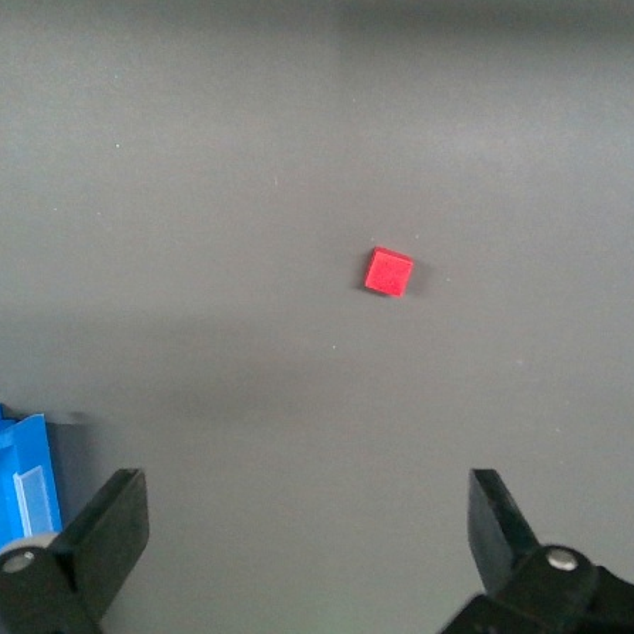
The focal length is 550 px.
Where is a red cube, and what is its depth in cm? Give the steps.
Pixel: (390, 268)
Opposite edges: (382, 293), (395, 252)
Span in the image = sqrt((395 - 382)**2 + (293 - 252)**2) = 43 px
True span ~ 4.2 cm
Distance = focal length * true span / span in the image = 550 * 4.2 / 43 = 53.7 cm
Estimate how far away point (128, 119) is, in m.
0.530
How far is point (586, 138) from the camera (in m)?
0.516
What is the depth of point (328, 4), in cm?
50.3
